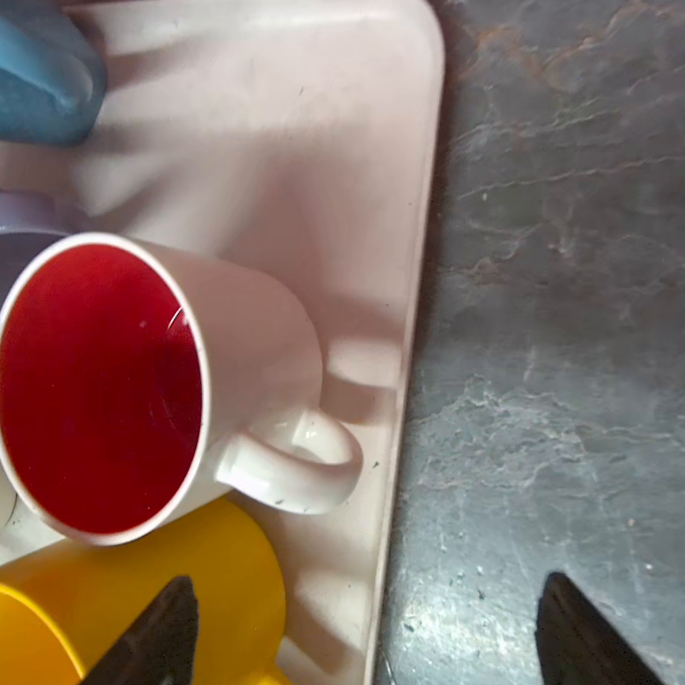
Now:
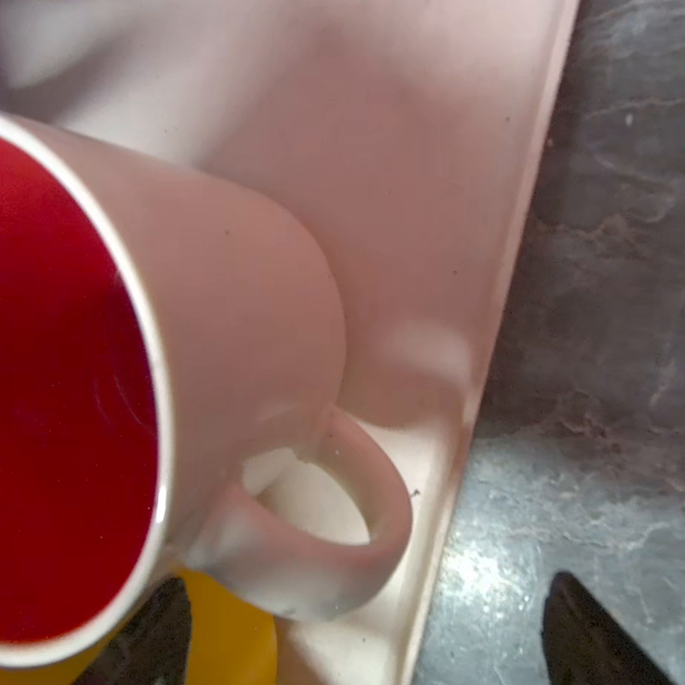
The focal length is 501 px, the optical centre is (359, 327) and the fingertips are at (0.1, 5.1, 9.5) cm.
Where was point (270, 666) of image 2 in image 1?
[279, 613]
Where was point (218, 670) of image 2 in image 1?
[231, 618]
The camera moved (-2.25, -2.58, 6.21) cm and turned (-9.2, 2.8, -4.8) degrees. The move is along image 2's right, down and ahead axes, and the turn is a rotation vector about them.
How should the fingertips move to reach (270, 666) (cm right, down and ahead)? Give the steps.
In image 1: (279, 613)
Lens distortion: small
Without the rotation = (279, 613) rotated by (9.2, -2.8, 4.8) degrees = (241, 509)
Parallax in y = 509 - 666 = -157 px
Pixels from centre = 509 - 327 = 182 px
Depth = (focal length × move down - pixels from centre × move ahead) / parallax = (501 × (-2.58) - 182 × 6.21) / (-157) = (-1292.58 - 1130.22) / (-157) = -2422.8 / (-157) = 15.4 cm
Right of the camera ≈ -2.7 cm
Down from the camera ≈ 9.7 cm
Offset = (right, down, depth) - fingertips = (-2.7, 9.7, 15.4) - (0.1, 5.1, 9.5) = (-2.8, 4.6, 5.9) cm
Would the fingertips close on that exact spot? no
